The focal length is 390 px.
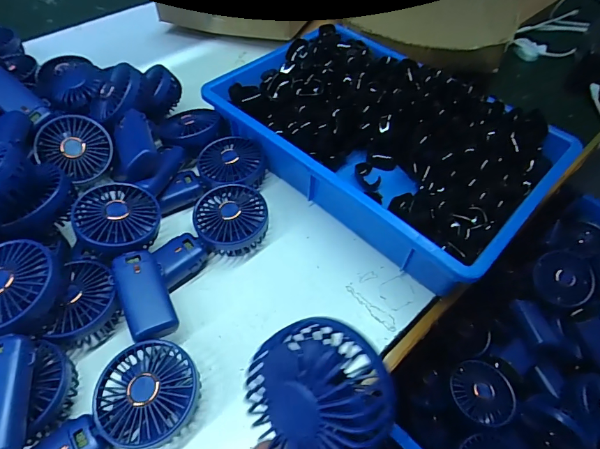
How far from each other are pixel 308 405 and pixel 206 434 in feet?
0.630

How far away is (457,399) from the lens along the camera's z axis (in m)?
0.533

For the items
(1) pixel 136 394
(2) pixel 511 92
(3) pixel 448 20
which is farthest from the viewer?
(3) pixel 448 20

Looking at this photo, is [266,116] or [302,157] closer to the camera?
[302,157]

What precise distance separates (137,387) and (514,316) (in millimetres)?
561

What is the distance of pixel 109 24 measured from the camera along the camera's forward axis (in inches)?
32.43

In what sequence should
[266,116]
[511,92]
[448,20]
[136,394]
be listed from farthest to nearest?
[448,20] > [511,92] > [266,116] > [136,394]

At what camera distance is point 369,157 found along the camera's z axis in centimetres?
57.9

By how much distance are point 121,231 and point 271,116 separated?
0.905 feet

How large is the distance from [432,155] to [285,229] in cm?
21.1

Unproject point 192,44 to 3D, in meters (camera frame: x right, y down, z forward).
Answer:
(-0.213, -0.358, 0.779)

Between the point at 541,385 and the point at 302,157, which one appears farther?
the point at 541,385

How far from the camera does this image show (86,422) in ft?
1.088

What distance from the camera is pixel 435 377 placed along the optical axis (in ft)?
1.948

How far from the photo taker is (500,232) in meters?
0.418

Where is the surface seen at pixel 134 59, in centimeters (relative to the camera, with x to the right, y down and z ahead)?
(-29.7, -29.6, 70.2)

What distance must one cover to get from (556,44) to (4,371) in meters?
1.080

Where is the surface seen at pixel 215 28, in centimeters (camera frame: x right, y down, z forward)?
(-16.2, -37.6, 75.3)

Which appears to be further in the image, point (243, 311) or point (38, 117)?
point (38, 117)

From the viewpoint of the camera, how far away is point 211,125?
0.538m

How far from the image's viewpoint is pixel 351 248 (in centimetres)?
49.1

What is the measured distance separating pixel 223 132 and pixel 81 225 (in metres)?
0.239

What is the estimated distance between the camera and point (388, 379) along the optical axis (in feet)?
0.728
